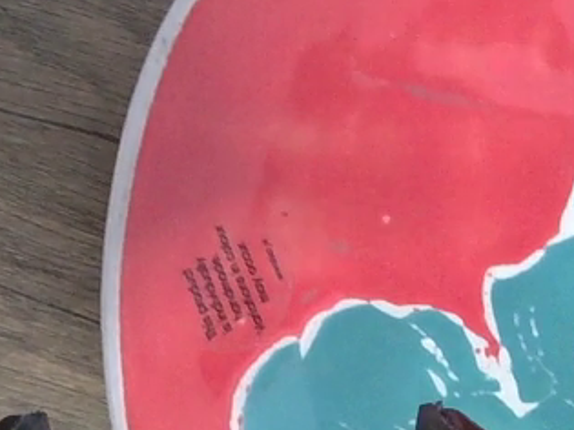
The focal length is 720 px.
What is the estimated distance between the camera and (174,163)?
11.9 centimetres

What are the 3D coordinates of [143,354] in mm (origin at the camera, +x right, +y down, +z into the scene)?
(-24, 23, 119)

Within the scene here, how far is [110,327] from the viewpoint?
0.115 metres

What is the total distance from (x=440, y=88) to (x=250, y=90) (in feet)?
0.133

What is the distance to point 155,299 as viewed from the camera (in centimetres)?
12.0

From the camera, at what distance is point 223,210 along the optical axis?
12.7 cm

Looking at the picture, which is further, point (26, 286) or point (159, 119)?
point (26, 286)

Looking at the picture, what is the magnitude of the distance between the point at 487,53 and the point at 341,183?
0.130 ft

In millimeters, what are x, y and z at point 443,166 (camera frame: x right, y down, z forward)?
(31, -10, 144)

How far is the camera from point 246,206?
130 millimetres

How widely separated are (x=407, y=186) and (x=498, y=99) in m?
0.026

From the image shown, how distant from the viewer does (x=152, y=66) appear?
0.114 metres

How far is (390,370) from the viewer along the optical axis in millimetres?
145

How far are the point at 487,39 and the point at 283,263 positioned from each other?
60 millimetres

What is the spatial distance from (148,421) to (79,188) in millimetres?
56

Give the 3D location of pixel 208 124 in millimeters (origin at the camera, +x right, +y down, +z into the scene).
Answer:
(-13, -15, 121)

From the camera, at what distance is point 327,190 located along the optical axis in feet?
0.449

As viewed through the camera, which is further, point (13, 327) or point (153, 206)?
point (13, 327)

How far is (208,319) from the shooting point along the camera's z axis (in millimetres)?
127

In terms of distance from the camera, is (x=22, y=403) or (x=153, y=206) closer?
(x=153, y=206)

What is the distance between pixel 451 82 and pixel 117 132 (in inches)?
2.77
